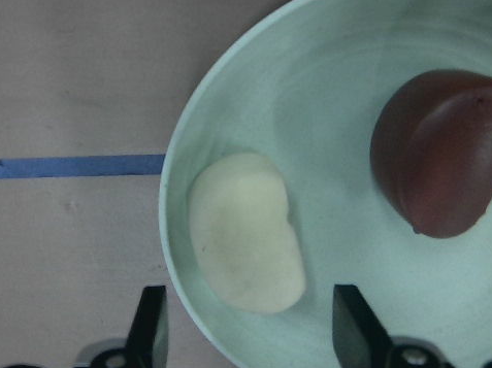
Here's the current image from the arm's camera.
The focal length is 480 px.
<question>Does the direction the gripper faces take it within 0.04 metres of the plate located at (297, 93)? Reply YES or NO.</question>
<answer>NO.</answer>
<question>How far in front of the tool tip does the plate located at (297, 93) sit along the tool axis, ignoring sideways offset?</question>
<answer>1.9 inches.</answer>
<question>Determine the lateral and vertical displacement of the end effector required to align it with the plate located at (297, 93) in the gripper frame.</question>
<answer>0.9 inches to the right; 2.9 inches up.</answer>
